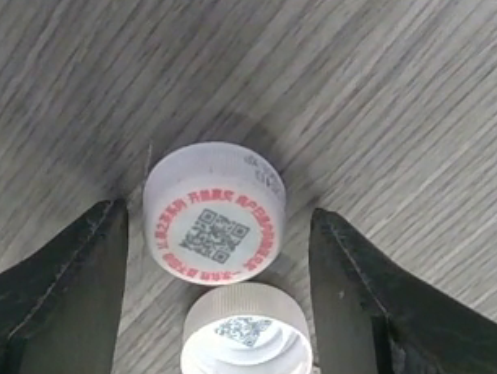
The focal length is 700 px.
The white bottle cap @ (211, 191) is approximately 2.8 cm in width.
